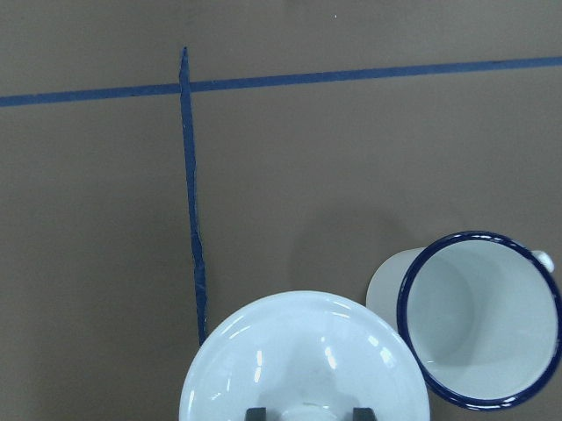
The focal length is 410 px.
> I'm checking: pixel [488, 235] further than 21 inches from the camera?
No
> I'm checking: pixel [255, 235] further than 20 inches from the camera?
No
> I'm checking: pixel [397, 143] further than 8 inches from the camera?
Yes
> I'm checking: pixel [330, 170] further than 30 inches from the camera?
No
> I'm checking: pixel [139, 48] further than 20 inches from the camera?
No
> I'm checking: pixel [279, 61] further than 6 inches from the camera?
Yes
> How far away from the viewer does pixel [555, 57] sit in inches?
15.8
